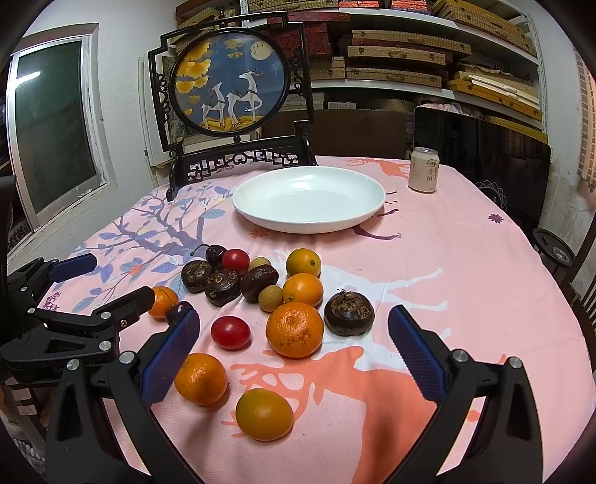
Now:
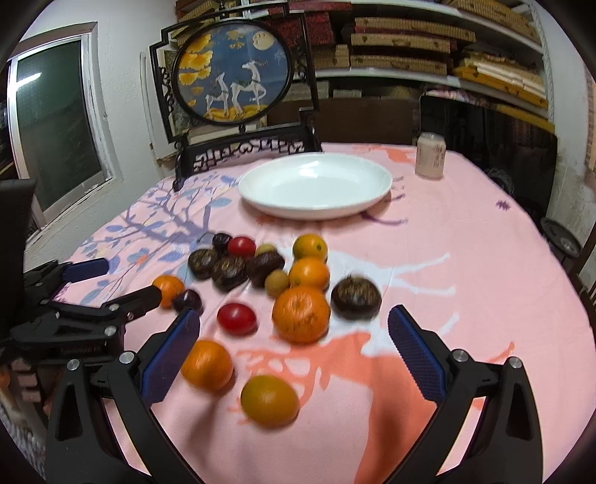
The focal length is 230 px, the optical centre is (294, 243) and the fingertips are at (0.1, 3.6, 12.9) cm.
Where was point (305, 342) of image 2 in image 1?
[299, 358]
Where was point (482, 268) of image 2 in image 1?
[474, 283]
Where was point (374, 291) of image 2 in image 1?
[367, 306]
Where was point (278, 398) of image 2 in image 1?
[273, 412]
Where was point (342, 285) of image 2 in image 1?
[336, 301]
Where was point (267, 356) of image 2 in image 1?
[261, 371]
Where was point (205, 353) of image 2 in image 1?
[200, 366]
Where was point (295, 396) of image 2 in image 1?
[290, 410]
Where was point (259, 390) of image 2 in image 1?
[254, 404]
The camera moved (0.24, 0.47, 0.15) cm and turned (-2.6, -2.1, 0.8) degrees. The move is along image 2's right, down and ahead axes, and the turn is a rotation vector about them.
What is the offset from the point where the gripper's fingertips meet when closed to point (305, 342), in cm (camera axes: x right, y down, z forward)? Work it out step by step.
Match in image 1: (299, 358)
Lens distortion: small
Without the rotation = (299, 358) rotated by (2.6, 2.1, -0.8) degrees = (309, 345)
Shift in x = 309 - 305 = 4 px, too small to triangulate
Estimated depth ~ 16.4 cm
Right of the camera ~ 0.8 cm
Down from the camera ~ 7.6 cm
From the fingertips = (right, down, depth) - fingertips = (0.8, 7.6, 16.4) - (0.1, 3.6, 12.9) = (0.7, 4.0, 3.5) cm
Would closing now pinch that exact spot? no
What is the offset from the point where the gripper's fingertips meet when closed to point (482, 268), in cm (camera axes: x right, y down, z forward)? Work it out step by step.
Match in image 1: (474, 283)
Lens distortion: too large to triangulate
Estimated depth ~ 19.5 cm
Right of the camera ~ 21.4 cm
Down from the camera ~ 2.9 cm
From the fingertips = (right, down, depth) - fingertips = (21.4, 2.9, 19.5) - (0.1, 3.6, 12.9) = (21.3, -0.7, 6.6) cm
Would closing now pinch that exact spot? no
